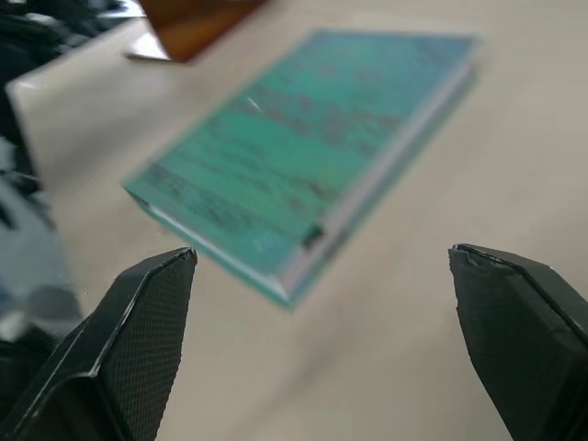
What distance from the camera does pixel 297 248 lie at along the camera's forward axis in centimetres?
19.5

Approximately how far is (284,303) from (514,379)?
0.141 meters

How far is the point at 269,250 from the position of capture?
20.1 centimetres

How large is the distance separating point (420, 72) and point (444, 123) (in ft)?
0.152

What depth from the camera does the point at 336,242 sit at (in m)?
0.215

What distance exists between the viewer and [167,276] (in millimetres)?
82

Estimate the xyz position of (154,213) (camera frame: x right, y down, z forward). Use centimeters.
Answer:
(-10.4, -0.5, 28.1)

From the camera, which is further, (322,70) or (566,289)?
(322,70)

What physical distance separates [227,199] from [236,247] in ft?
0.154

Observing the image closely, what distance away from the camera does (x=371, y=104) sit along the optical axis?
10.43 inches

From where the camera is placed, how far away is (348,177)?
221 mm

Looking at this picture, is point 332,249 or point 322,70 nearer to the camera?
point 332,249

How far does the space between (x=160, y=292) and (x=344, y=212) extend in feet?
0.485

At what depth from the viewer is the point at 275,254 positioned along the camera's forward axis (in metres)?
0.197

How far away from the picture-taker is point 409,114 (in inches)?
9.59

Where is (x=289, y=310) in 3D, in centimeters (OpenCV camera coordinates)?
(0.0, 5.0, 19.8)

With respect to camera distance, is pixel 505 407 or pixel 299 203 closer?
pixel 505 407

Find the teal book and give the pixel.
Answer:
[303, 156]
